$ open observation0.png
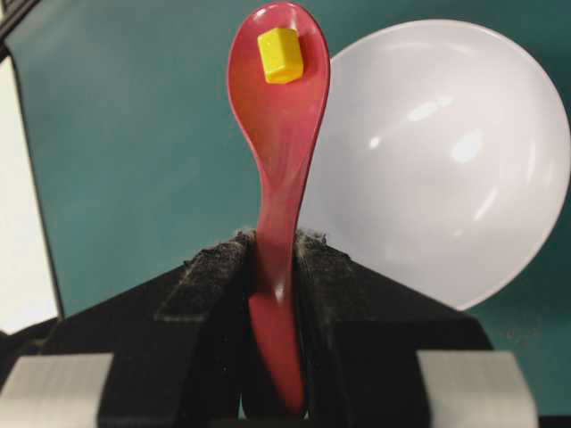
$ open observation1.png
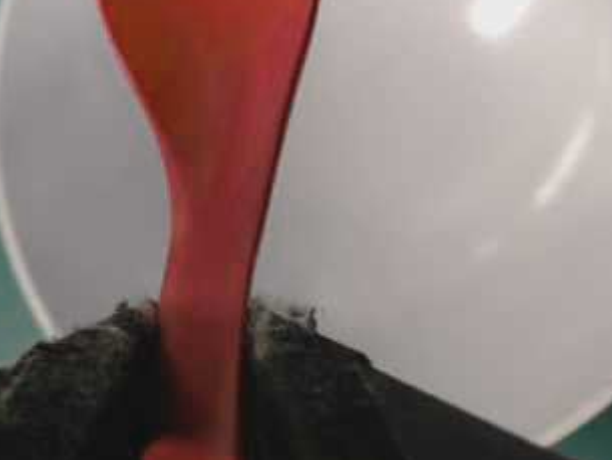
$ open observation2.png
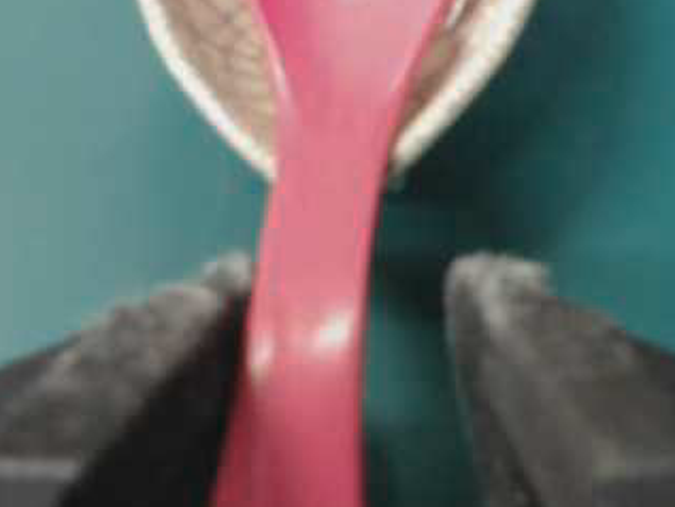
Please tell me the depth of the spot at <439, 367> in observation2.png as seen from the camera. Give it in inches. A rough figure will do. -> About 8 in.
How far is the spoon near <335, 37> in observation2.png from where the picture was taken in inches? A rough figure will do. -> About 8 in.
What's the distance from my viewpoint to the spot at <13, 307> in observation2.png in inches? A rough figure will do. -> About 8 in.
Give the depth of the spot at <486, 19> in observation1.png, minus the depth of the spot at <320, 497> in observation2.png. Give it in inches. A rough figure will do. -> 5 in.
